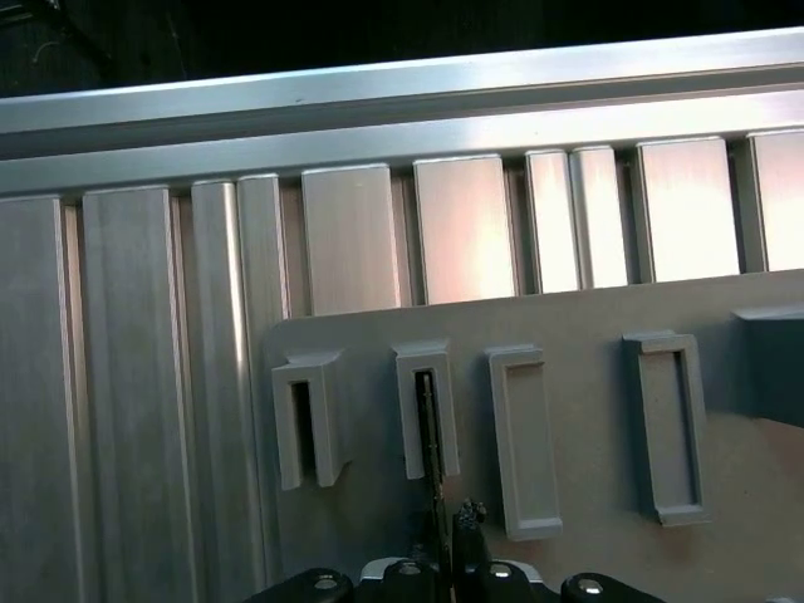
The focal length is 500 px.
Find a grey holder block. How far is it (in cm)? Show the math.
Location: (518, 364)
Opposite edges: (514, 346), (535, 538)
Apparent size = √((535 - 514)² + (538 - 346)²) = 193 px
Physical size ≈ 6.0 cm
Depth = focal length × physical size / apparent size = 500 × 6.0 / 193 = 15.5 cm
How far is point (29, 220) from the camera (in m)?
0.172
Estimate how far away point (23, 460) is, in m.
0.170
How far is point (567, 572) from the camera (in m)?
0.165
